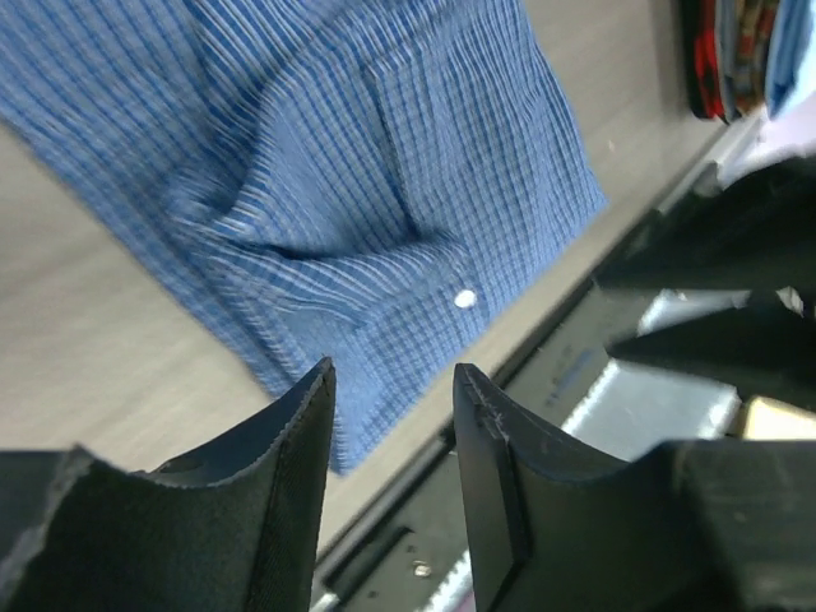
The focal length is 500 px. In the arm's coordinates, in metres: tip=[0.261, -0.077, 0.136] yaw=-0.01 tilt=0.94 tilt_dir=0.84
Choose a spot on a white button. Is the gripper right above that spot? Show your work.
White button: pixel (466, 298)
Where the gripper would land: (265, 318)
Offset right in the picture ≈ 0.141 m
Offset up in the picture ≈ -0.013 m, ignoring height (the point only appears above the landing spot because of the viewpoint)
Picture right, in the arm's axes = (cos(yaw), sin(yaw)) = (cos(-0.01), sin(-0.01)) = (1.000, -0.010)
Picture up, in the arm's axes = (-sin(yaw), cos(yaw)) = (0.010, 1.000)
Move = offset right × picture right + offset up × picture up = 0.141 × (1.000, -0.010) + (-0.013) × (0.010, 1.000) = (0.141, -0.014) m
Target = tip + move = (0.261, -0.077) + (0.141, -0.014) = (0.402, -0.091) m
Length of the move = √(0.141² + (-0.014)²) = 0.142 m
Lined up (within 0.02 m)? 0.142 ≥ 0.02, so no
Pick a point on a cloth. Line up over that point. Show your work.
Cloth: pixel (344, 177)
Where the gripper would land: (265, 318)
Offset right in the picture ≈ 0.051 m
Offset up in the picture ≈ 0.059 m
Picture right, in the arm's axes = (cos(yaw), sin(yaw)) = (cos(-0.01), sin(-0.01)) = (1.000, -0.010)
Picture up, in the arm's axes = (-sin(yaw), cos(yaw)) = (0.010, 1.000)
Move = offset right × picture right + offset up × picture up = 0.051 × (1.000, -0.010) + 0.059 × (0.010, 1.000) = (0.052, 0.058) m
Target = tip + move = (0.261, -0.077) + (0.052, 0.058) = (0.313, -0.019) m
Length of the move = √(0.052² + 0.058²) = 0.078 m
Lined up before the move (within 0.02 m)? 0.078 ≥ 0.02, so no
